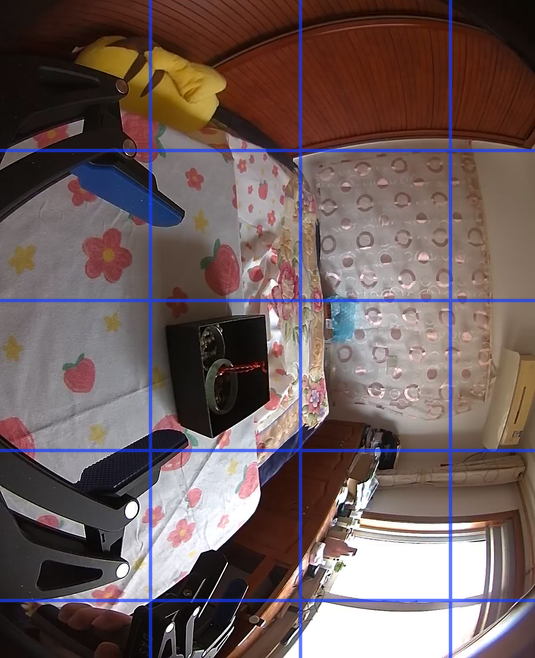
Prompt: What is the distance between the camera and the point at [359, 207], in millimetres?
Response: 1779 mm.

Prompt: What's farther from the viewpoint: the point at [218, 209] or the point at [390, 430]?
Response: The point at [390, 430].

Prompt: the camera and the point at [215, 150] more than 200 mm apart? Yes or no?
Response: Yes.

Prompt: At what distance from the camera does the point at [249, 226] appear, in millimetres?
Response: 876 mm.

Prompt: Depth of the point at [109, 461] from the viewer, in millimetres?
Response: 71 mm.

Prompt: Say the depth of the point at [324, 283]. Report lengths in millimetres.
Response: 2086 mm.

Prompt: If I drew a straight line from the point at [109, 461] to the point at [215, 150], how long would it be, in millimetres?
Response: 422 mm.

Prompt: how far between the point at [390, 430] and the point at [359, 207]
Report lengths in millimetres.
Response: 1986 mm.

